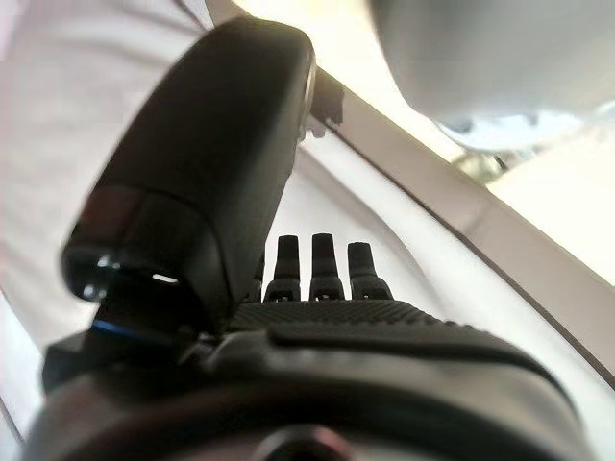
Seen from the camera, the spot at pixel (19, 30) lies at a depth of 450mm.
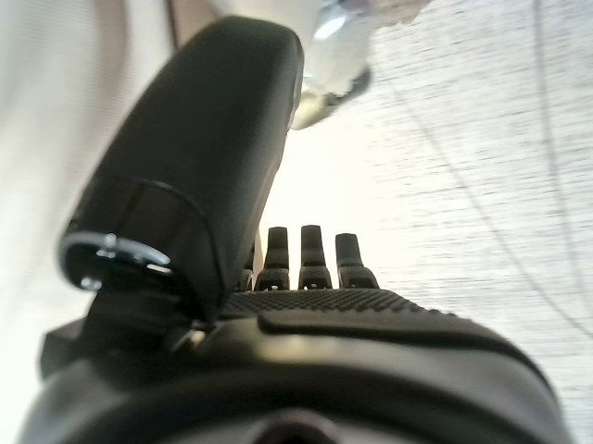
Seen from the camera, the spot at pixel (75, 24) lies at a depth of 329mm.
